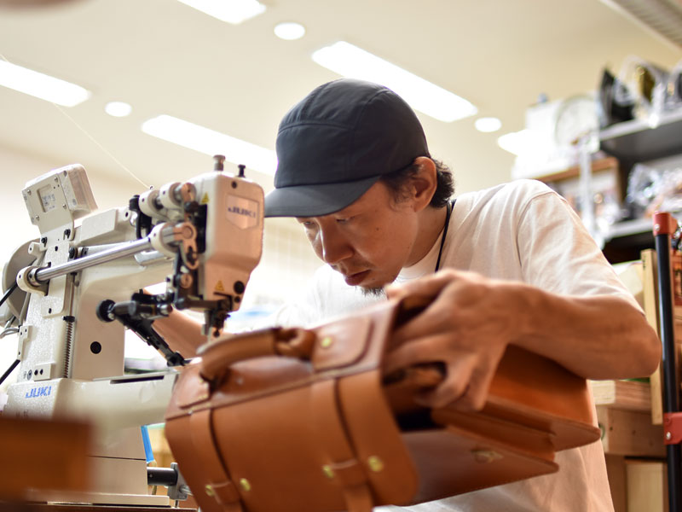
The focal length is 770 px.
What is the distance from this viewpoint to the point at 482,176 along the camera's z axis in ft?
24.0

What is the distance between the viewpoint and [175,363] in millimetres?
1371

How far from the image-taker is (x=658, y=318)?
2396mm

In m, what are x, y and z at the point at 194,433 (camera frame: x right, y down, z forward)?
(-0.19, 0.23, 1.00)

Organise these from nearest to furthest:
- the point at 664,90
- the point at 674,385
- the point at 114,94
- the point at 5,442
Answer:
the point at 5,442 < the point at 674,385 < the point at 664,90 < the point at 114,94

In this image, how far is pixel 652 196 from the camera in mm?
3293

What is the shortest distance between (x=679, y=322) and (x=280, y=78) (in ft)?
11.8

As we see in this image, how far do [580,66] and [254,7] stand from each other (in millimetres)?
2338

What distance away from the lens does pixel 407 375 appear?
798mm

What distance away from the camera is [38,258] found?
5.49ft

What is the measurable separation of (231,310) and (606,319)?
1.97 ft

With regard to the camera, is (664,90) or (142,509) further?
(664,90)

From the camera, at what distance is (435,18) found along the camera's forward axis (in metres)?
4.59

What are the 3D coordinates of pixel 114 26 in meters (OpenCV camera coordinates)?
(-1.35, -1.36, 4.56)

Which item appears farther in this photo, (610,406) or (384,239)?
(610,406)

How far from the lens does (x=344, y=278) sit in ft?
5.40

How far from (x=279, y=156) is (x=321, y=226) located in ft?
0.52

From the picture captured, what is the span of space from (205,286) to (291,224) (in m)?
7.01

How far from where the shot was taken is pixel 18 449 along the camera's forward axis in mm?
641

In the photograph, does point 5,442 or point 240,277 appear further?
point 240,277

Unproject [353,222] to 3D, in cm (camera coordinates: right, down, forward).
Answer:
(2, -7, 149)

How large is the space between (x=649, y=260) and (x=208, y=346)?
73.3 inches

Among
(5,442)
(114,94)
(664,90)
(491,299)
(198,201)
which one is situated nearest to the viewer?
(5,442)
